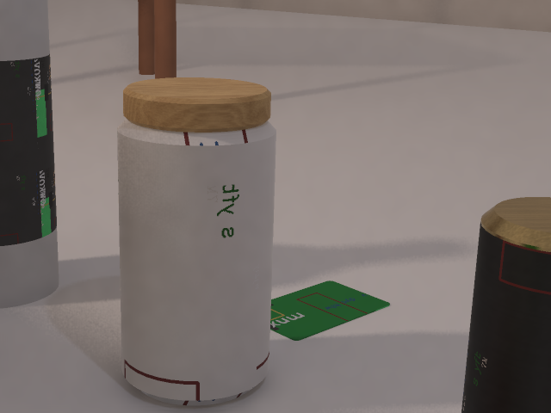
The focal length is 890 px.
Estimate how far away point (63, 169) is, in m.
0.876
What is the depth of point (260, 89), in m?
0.424
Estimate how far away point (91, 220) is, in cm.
71.7
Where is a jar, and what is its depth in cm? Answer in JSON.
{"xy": [195, 237], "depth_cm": 40.4}
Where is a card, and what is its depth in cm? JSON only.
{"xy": [319, 309], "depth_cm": 55.3}
